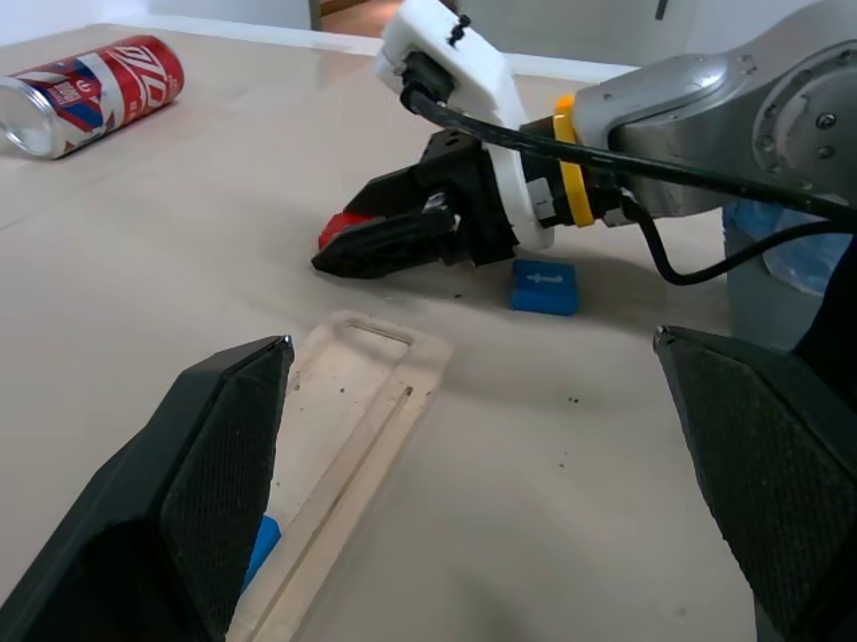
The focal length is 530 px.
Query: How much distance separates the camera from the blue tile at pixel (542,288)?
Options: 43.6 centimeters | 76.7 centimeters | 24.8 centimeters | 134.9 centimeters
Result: 24.8 centimeters
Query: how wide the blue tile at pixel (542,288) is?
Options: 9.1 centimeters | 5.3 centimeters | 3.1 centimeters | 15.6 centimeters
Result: 3.1 centimeters
